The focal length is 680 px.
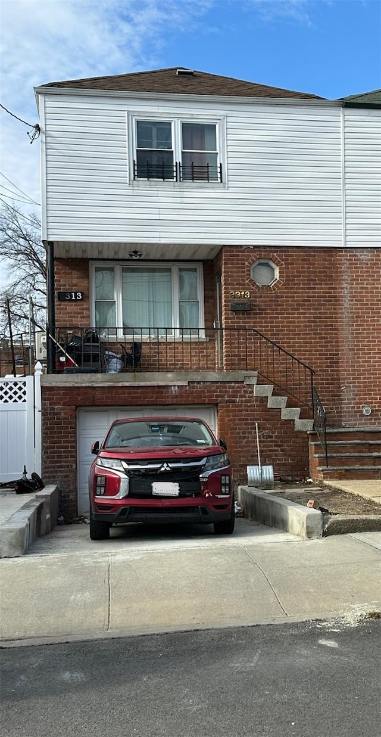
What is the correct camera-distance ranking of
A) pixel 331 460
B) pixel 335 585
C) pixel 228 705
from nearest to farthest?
pixel 228 705, pixel 335 585, pixel 331 460

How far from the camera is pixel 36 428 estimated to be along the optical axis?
12016mm

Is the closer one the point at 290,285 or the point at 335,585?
the point at 335,585

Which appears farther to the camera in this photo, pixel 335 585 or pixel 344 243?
pixel 344 243

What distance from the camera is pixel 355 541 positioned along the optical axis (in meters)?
7.01

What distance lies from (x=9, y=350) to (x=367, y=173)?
17908 millimetres

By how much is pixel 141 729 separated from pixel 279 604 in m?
2.17

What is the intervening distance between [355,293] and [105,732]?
11792mm

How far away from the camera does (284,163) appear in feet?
45.7

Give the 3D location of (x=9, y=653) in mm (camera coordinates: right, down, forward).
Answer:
(-1186, 1872, 4492)

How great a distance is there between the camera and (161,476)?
7738mm

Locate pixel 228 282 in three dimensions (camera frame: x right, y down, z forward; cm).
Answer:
(75, -169, 1352)

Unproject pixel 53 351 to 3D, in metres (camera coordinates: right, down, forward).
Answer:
(-2.60, -0.32, 13.02)

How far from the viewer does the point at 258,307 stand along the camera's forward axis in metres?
13.6

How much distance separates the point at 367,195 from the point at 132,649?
11.9 metres

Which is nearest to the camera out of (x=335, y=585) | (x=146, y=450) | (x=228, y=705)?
(x=228, y=705)

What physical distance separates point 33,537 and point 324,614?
12.4 feet

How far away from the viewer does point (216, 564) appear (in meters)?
6.27

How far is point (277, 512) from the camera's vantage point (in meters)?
8.49

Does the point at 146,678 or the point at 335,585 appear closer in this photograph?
the point at 146,678

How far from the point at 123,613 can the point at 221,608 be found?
742mm

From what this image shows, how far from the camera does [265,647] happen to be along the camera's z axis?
4.46 meters

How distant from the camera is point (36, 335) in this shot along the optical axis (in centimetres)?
1389
